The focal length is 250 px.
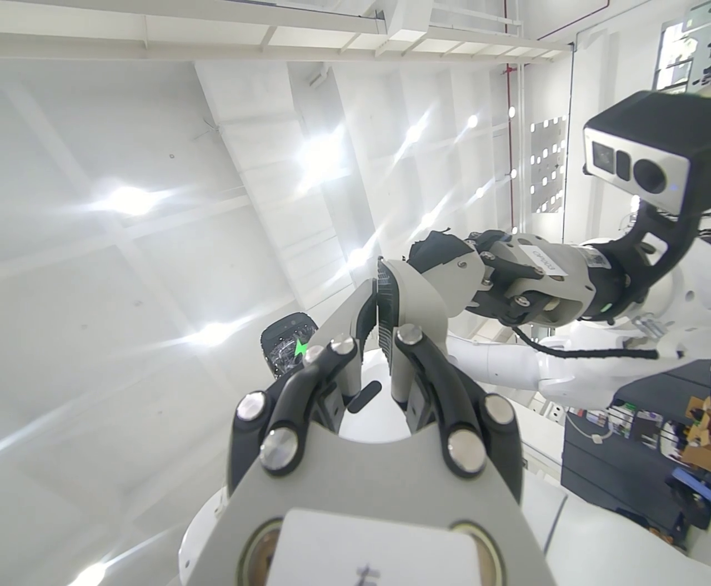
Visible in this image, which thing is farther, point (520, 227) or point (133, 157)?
point (520, 227)

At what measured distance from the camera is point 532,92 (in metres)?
4.968

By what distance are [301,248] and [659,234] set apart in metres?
2.977

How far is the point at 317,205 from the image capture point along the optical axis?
301.1 cm

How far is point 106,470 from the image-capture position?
2.192 meters

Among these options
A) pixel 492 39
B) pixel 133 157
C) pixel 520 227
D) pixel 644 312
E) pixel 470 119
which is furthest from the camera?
pixel 520 227

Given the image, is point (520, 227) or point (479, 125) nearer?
point (479, 125)

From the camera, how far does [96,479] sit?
211.2 cm

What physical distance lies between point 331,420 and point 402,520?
4.0 cm

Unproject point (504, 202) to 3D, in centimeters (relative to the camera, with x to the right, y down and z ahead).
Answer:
(300.0, -168.2, 578.1)

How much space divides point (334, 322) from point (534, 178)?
701.8cm

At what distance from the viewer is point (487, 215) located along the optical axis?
18.162 ft

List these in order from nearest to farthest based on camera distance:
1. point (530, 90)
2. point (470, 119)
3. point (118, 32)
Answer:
1. point (118, 32)
2. point (470, 119)
3. point (530, 90)

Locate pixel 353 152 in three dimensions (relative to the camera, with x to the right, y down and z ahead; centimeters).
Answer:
(-29.4, -153.9, 311.6)

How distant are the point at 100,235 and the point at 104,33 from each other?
1.346 m

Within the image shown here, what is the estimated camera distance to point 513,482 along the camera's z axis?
0.201 ft

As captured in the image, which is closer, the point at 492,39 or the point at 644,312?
the point at 644,312

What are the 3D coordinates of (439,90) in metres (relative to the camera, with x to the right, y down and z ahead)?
(1.024, -2.988, 4.023)

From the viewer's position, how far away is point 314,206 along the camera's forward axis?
9.780 ft

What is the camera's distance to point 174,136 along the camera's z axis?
2.227m

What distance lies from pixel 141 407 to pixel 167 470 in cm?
78.8

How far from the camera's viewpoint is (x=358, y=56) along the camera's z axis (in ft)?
8.371

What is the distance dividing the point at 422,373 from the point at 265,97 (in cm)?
312.0
